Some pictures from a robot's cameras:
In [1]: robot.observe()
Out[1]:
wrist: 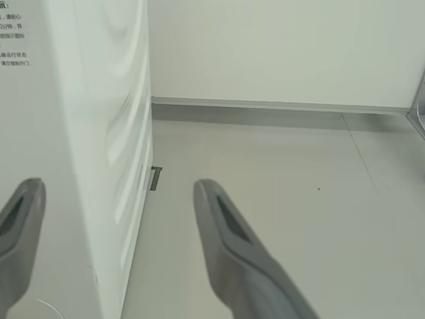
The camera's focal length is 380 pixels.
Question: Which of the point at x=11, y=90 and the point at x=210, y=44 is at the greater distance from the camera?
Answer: the point at x=210, y=44

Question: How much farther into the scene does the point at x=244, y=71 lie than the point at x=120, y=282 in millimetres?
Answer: approximately 412 millimetres

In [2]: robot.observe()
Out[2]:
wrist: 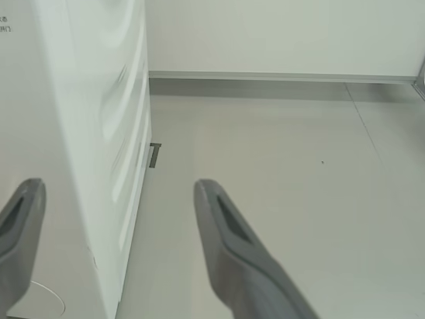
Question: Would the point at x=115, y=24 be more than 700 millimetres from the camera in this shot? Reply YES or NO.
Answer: NO

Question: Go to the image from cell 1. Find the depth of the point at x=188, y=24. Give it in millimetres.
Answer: approximately 860 millimetres

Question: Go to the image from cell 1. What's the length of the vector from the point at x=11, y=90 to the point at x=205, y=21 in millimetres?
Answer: approximately 655 millimetres

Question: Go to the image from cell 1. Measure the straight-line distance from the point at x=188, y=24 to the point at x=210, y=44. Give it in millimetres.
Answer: approximately 66 millimetres

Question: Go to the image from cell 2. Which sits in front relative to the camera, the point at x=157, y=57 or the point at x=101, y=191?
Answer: the point at x=101, y=191

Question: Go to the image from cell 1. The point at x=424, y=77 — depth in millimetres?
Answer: approximately 951 millimetres

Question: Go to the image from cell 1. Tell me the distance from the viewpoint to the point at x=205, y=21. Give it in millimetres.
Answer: approximately 858 millimetres

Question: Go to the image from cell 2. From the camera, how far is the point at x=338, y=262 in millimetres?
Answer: approximately 646 millimetres

